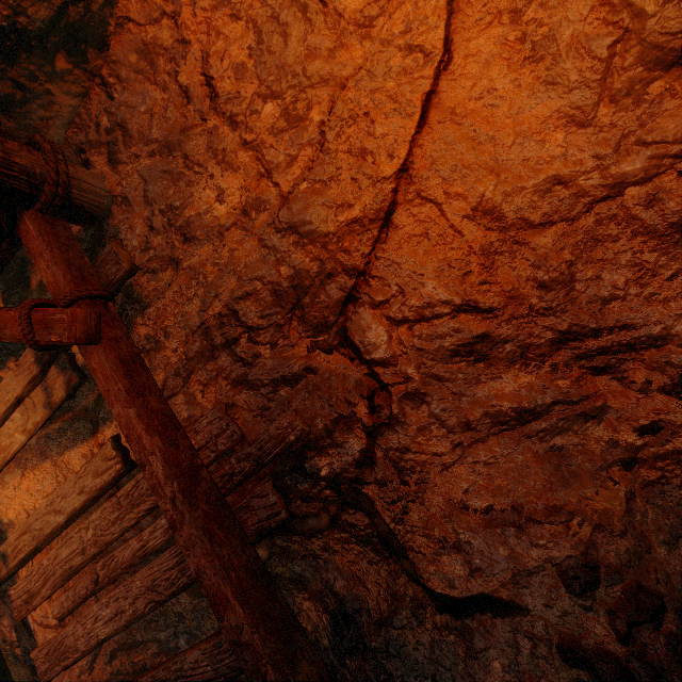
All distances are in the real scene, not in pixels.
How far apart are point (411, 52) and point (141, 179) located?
1987mm

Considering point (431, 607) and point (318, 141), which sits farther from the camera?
point (318, 141)

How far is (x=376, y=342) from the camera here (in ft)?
6.03

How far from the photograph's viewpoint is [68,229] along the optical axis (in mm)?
2168

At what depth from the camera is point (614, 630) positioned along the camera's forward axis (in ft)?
4.50

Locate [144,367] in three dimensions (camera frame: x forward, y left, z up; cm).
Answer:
(195, 112, -15)

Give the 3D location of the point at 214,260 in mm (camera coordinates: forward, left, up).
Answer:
(2240, 830, 529)

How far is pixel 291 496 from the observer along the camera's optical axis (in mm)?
2086

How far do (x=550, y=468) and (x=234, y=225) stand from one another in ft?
7.42

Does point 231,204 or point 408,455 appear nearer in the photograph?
point 408,455

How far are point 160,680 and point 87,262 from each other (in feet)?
8.52

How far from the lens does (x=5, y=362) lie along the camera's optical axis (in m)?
3.25

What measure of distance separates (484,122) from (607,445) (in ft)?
5.54

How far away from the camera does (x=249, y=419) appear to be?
2102 mm

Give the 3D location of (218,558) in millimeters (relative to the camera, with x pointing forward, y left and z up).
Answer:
(1615, 578, -1032)

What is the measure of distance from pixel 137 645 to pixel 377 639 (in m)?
1.97

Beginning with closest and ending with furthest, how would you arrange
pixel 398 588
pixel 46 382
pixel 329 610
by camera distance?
1. pixel 398 588
2. pixel 329 610
3. pixel 46 382

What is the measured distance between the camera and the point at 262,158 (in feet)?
6.95

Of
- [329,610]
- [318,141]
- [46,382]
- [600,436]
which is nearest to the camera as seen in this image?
[600,436]

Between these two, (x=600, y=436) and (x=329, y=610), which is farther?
(x=329, y=610)

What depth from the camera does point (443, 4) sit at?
1795mm

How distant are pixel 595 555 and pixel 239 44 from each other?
131 inches

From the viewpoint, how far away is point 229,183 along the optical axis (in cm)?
223
